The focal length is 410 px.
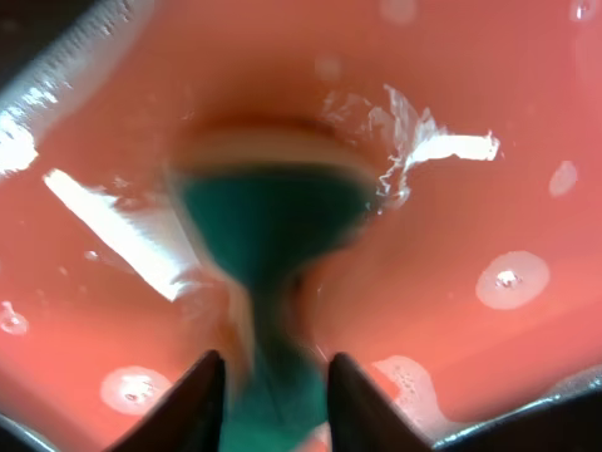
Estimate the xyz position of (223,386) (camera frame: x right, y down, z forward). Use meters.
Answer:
(-0.018, 0.036, 0.092)

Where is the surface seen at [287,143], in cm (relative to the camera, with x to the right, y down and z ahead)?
(-0.3, -1.9, 9.6)

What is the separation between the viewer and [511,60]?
94 mm

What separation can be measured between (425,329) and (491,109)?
0.067 meters

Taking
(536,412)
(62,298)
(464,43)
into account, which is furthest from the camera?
(536,412)

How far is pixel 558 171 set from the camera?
0.106 metres

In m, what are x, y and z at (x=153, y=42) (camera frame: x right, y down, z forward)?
(-0.033, -0.041, 0.090)

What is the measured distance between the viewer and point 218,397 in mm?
86

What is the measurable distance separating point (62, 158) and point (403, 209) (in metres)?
0.090

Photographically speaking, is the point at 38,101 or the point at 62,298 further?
the point at 62,298

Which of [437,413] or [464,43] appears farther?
[437,413]

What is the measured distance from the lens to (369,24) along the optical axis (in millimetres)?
89

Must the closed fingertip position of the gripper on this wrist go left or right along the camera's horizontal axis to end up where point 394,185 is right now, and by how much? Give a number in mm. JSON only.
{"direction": "right", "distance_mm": 31}

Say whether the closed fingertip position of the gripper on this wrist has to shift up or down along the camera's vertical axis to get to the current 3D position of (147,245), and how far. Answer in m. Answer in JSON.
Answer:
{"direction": "up", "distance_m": 0.028}

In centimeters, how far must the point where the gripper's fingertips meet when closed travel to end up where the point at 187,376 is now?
2.4

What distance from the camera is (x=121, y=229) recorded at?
0.364ft

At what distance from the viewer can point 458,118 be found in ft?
0.326

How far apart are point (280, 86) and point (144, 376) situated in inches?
4.17

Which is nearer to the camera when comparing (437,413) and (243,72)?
(243,72)

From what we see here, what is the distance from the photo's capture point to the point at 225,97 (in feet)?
0.314

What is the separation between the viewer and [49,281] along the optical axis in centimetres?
11.8

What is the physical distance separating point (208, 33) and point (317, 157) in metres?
0.037

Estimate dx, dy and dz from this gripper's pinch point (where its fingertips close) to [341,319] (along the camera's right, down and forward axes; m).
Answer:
(0.019, -0.006, 0.030)

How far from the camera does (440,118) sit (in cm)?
9.9

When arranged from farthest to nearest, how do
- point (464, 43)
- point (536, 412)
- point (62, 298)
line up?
point (536, 412), point (62, 298), point (464, 43)

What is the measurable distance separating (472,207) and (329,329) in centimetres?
5.4

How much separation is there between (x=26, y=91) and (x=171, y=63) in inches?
1.41
